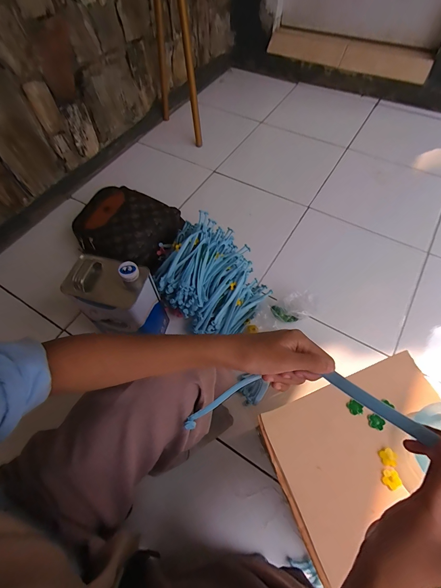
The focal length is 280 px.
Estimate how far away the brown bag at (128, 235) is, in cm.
84.7
